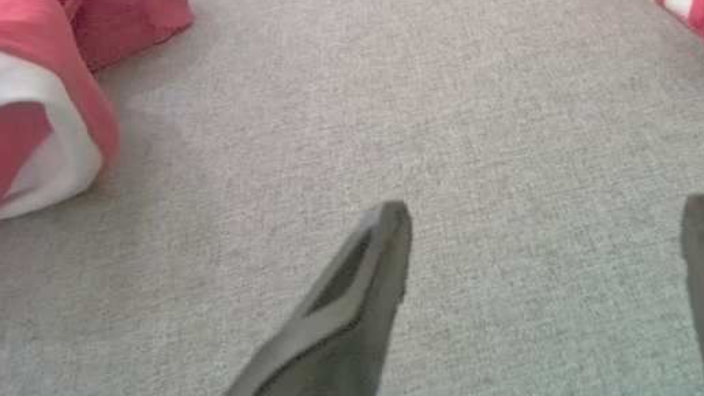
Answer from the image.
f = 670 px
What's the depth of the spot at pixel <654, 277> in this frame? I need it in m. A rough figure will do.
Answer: Around 0.16 m
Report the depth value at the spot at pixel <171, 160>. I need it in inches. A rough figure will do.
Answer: Around 10 in
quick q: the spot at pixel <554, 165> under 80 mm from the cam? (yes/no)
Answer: No
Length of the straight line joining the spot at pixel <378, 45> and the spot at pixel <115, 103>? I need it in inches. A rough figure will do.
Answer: Around 4 in
